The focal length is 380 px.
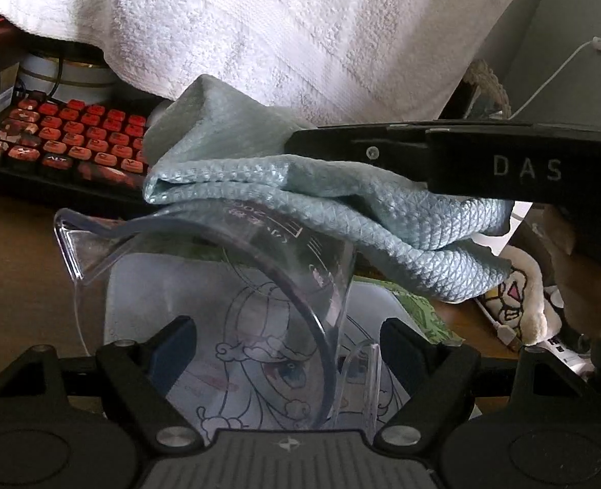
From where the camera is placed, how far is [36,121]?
0.215 metres

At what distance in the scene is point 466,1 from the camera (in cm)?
36.0

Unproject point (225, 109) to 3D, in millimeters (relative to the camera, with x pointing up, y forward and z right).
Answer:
(51, 136, -28)

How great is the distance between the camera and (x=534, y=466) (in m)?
0.045

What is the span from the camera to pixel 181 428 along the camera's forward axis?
60 millimetres

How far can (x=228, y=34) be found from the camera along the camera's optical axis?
28.3cm

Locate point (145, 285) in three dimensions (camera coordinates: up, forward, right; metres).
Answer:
(-0.020, 0.173, -0.074)

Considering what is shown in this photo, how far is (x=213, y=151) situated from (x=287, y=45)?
0.256m

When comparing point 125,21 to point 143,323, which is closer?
point 143,323

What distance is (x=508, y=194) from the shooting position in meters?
0.094

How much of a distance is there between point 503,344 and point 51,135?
16.12 inches

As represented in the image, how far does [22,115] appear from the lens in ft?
0.678

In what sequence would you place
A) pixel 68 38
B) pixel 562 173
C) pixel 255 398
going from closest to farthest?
pixel 562 173 → pixel 255 398 → pixel 68 38

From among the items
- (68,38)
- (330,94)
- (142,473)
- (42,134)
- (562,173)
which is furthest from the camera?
(330,94)

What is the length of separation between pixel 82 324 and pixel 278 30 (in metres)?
0.297

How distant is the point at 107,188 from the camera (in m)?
0.202

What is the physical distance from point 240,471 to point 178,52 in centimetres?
29.6

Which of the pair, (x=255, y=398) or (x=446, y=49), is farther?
(x=446, y=49)

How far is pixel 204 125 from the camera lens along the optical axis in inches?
5.17

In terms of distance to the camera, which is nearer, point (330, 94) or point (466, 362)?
point (466, 362)

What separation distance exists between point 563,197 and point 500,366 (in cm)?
4.9

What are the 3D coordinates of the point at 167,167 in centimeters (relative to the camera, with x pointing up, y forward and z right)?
(2.5, 11.8, -4.3)

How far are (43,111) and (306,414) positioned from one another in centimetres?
27.0
